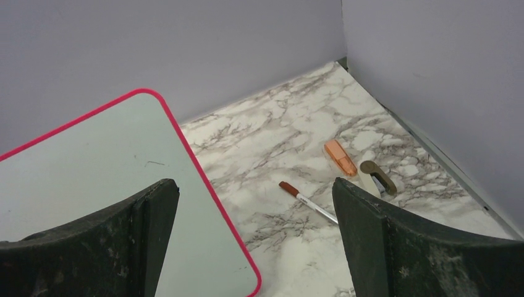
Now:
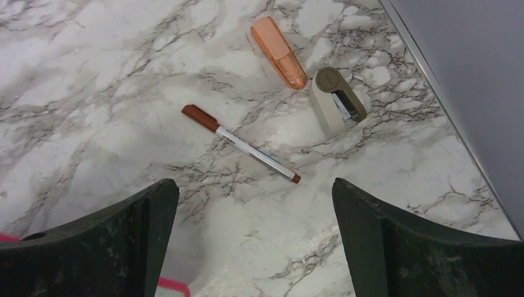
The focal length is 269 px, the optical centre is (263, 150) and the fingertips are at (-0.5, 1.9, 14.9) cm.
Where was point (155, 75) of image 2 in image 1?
[268, 168]
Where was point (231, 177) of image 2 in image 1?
[302, 225]
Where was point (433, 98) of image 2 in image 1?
[456, 184]
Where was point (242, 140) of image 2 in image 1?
[312, 202]
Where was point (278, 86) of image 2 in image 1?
[339, 175]
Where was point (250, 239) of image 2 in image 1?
[309, 267]
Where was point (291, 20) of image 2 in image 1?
[349, 142]
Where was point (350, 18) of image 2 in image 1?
[387, 140]
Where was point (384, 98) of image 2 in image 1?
[414, 183]
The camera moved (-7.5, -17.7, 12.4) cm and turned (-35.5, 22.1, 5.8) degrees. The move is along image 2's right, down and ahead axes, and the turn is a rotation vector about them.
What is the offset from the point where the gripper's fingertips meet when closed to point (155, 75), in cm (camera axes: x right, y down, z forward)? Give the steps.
Same point in image 1: (268, 168)
Lens distortion: small
Without the rotation = (268, 168) rotated by (35.5, -22.1, -5.8) degrees = (138, -19)
Shift in y = -19 - 75 = -94 px
Pixels from centre = -19 - 150 = -169 px
Depth = (focal length * move down - pixels from centre * move ahead) / shift = (269 * (-17.7) - (-169) * 12.4) / (-94) = (-4761.3 - (-2095.6)) / (-94) = -2665.7 / (-94) = 28.4 cm
Right of the camera = (x - centre x) * depth / focal length = (155 - 263) * 28.4 / 269 = -11.4 cm
Down from the camera = (y - centre y) * depth / focal length = (75 - 150) * 28.4 / 269 = -7.9 cm
From the fingertips = (right, down, depth) - fingertips = (-11.4, -7.9, 28.4) - (-0.5, 1.9, 14.9) = (-10.9, -9.8, 13.5) cm
Would the fingertips close on that exact spot? no
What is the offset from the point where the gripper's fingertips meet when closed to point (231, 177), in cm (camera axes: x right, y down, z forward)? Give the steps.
Same point in image 1: (302, 225)
Lens distortion: small
Without the rotation = (302, 225) rotated by (35.5, -22.1, -5.8) degrees = (191, 51)
Shift in y = 51 - 177 = -126 px
Pixels from centre = 51 - 150 = -99 px
Depth = (focal length * move down - pixels from centre * move ahead) / shift = (269 * (-17.7) - (-99) * 12.4) / (-126) = (-4761.3 - (-1227.6)) / (-126) = -3533.7 / (-126) = 28.0 cm
Right of the camera = (x - centre x) * depth / focal length = (231 - 263) * 28.0 / 269 = -3.3 cm
Down from the camera = (y - centre y) * depth / focal length = (177 - 150) * 28.0 / 269 = 2.8 cm
From the fingertips = (right, down, depth) - fingertips = (-3.3, 2.8, 28.0) - (-0.5, 1.9, 14.9) = (-2.8, 0.9, 13.1) cm
Would the fingertips close on that exact spot? no
